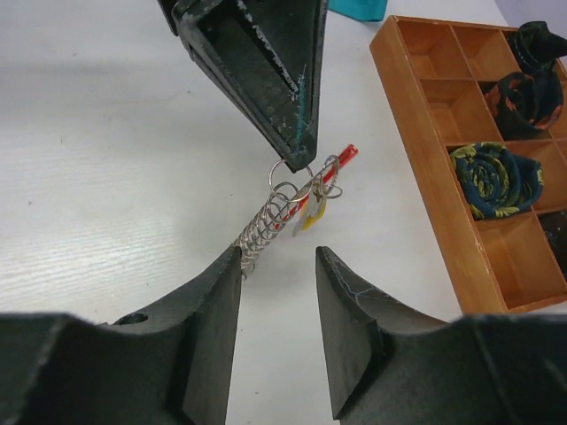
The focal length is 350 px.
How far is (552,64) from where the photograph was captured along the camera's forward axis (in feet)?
1.478

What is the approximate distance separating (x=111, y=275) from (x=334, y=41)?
0.361 m

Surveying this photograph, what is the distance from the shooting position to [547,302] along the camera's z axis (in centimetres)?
31.9

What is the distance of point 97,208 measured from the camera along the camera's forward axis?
0.916ft

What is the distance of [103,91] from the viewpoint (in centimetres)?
31.4

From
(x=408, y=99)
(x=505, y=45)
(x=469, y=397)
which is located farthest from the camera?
(x=505, y=45)

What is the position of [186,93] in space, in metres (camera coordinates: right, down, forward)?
(-0.095, -0.118, 0.338)

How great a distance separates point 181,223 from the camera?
0.294 meters

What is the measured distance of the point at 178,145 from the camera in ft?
1.040

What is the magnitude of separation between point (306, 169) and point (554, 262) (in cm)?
26.1

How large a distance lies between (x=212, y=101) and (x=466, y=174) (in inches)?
10.15

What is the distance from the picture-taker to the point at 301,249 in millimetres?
317

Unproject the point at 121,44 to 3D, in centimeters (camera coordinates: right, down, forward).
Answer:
(-15.8, -16.6, 33.6)

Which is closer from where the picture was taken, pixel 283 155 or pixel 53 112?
pixel 283 155

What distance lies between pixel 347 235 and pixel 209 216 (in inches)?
5.22

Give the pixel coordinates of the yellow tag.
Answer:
(312, 219)

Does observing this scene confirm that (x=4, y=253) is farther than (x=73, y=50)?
No

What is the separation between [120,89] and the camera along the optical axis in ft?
1.048
